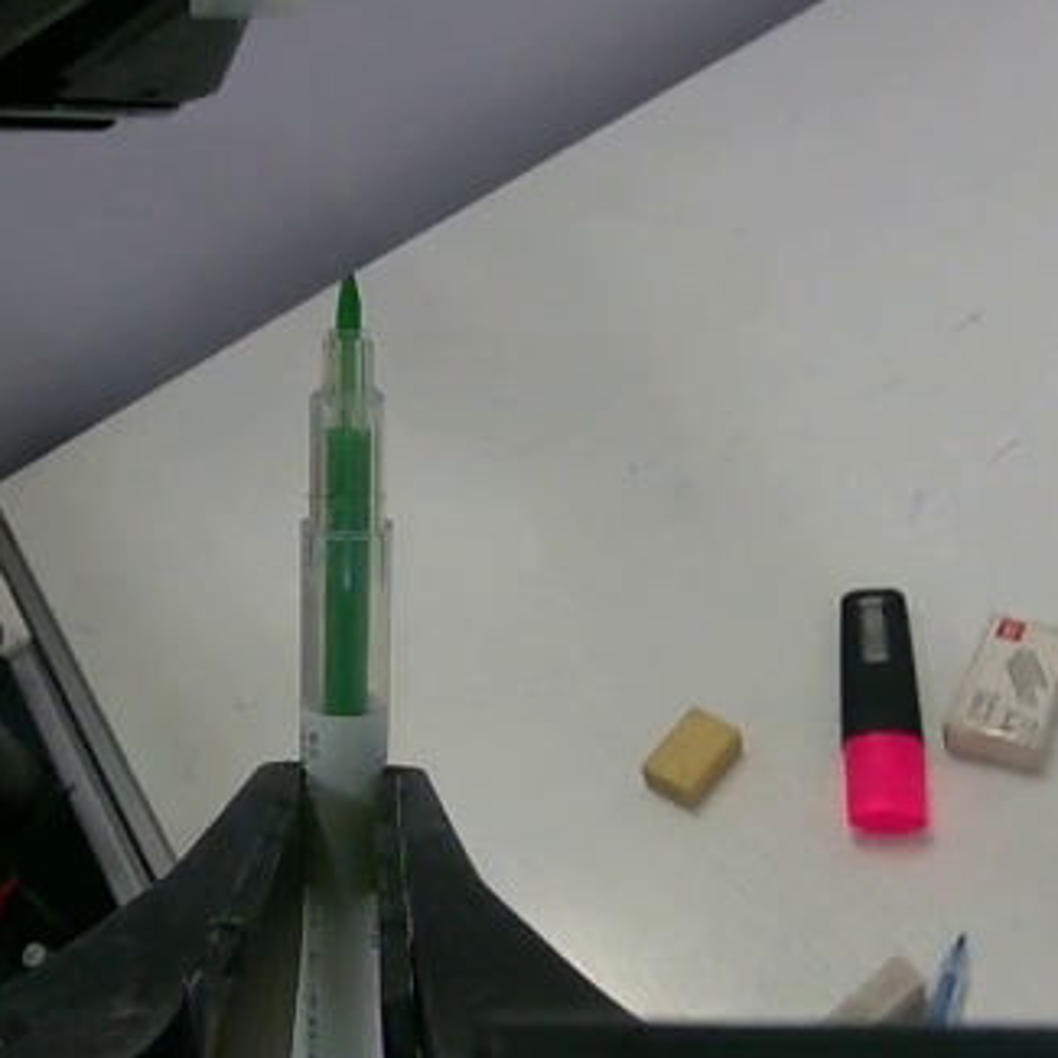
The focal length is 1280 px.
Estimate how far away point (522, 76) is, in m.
0.80
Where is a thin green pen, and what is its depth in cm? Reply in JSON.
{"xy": [346, 577], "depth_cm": 14.0}
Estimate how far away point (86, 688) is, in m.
0.60
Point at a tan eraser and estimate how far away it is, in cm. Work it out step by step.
Location: (691, 753)
Edge pixels: (661, 796), (722, 720)
Span in pixels = √((722 − 661)² + (796 − 720)²) = 97 px
Real span ≈ 3.7 cm
Depth = focal length × real span / span in pixels = 1280 × 3.7 / 97 = 48.8 cm
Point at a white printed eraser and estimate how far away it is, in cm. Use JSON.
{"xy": [1014, 688], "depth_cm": 44.1}
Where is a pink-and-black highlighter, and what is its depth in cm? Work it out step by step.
Location: (877, 753)
Edge pixels: (840, 716), (918, 710)
Span in pixels = √((918 − 840)² + (716 − 710)²) = 78 px
Real span ≈ 2.6 cm
Depth = focal length × real span / span in pixels = 1280 × 2.6 / 78 = 42.7 cm
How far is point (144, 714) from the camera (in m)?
0.58
